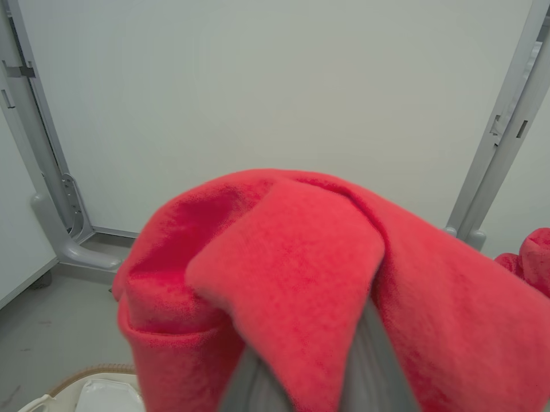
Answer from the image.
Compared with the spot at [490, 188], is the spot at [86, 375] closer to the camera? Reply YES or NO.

YES

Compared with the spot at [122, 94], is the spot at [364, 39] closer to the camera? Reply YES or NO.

YES

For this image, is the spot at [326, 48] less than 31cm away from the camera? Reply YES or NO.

NO

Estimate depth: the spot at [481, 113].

50.0cm

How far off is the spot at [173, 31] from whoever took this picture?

54.6cm

